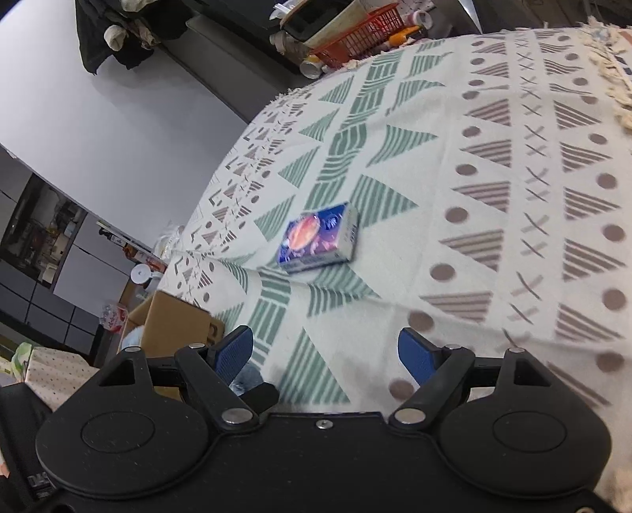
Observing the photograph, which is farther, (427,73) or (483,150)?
(427,73)

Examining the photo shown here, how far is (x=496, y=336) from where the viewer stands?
0.454 ft

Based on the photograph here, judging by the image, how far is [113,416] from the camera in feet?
0.150

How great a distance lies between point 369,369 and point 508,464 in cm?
15.2

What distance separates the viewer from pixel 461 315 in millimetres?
159

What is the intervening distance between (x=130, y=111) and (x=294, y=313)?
145.3 centimetres

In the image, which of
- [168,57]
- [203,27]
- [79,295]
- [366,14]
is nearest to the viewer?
[366,14]

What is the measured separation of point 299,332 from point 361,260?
0.079 m

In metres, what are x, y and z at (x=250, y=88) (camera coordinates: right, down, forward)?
(-0.369, -0.857, 1.256)

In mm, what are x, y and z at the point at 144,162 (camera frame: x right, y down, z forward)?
(-872, -475, 1182)

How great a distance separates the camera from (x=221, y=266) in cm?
37.4

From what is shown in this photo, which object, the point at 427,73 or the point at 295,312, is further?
the point at 427,73

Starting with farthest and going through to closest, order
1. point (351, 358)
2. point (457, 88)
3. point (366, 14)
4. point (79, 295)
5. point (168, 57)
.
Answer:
point (79, 295)
point (168, 57)
point (366, 14)
point (457, 88)
point (351, 358)

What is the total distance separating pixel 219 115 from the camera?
55.80 inches

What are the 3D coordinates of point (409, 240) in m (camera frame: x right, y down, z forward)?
(0.062, -0.015, 0.209)

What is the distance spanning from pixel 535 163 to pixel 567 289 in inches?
3.99

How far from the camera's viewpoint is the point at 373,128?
1.008 feet

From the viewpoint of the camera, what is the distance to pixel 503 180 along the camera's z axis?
0.183 metres

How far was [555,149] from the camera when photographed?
0.161 metres

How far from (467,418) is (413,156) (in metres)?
0.238

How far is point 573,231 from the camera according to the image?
0.136 metres

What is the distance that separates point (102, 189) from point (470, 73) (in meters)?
1.449

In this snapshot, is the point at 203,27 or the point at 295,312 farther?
the point at 203,27
